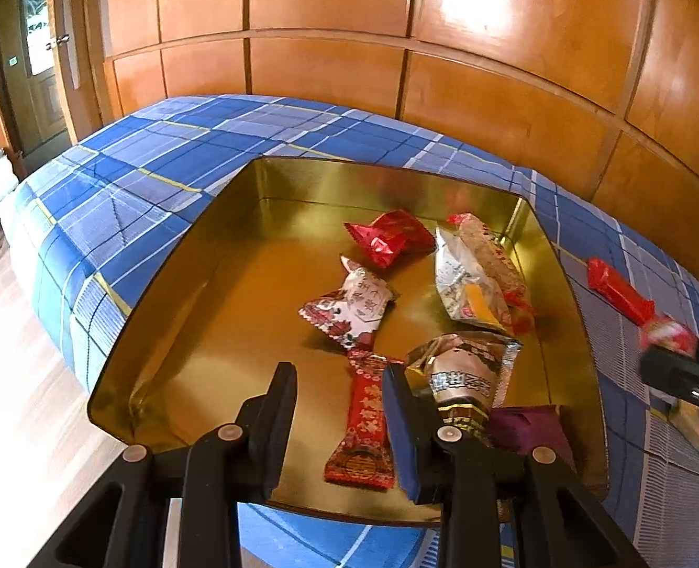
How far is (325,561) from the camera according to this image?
0.417 feet

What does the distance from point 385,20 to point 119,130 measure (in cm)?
59.9

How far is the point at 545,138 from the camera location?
17.36 inches

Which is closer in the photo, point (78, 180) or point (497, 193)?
point (497, 193)

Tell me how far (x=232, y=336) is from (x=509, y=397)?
0.656 ft

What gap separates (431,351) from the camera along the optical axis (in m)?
0.18

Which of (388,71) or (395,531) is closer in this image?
(395,531)

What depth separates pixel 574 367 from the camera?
171 millimetres

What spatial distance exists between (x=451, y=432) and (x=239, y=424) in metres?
0.06

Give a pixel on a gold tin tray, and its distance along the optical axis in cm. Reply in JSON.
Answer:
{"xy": [235, 320], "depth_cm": 22.5}

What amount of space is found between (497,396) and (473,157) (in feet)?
1.32

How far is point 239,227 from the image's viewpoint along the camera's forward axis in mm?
288

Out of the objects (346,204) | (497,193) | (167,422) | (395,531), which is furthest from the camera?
(346,204)

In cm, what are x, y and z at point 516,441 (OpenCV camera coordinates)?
(9.2, 8.5, 14.3)

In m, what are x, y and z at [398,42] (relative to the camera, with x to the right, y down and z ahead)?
(0.092, -0.434, 0.455)

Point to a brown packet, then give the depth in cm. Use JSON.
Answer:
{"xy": [466, 372], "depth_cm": 16.6}

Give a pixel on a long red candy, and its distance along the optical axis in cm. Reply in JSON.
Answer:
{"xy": [365, 419], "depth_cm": 16.3}

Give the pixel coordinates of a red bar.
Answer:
(618, 291)

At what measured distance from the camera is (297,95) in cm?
61.8

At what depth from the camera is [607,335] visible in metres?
0.24

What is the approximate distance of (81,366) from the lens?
0.23 meters
